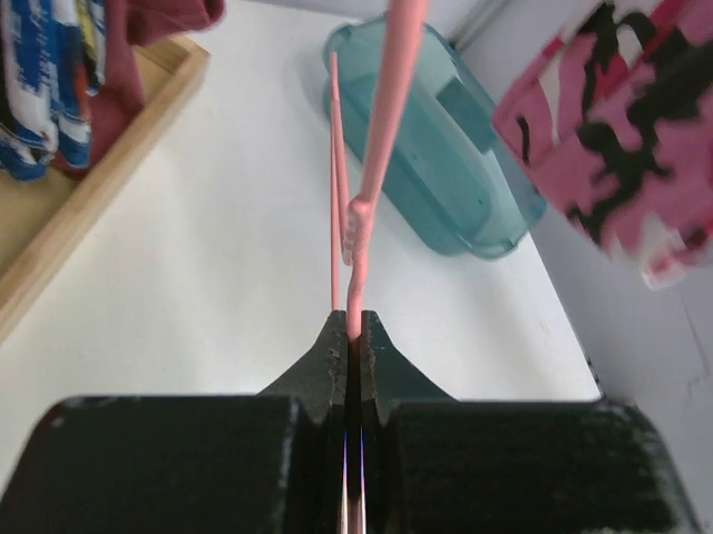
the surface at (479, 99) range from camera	67.7 centimetres
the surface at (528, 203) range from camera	65.8 centimetres
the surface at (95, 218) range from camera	40.0 centimetres
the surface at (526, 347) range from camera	64.3 centimetres
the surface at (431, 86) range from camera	70.1 centimetres
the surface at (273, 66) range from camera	59.0 centimetres
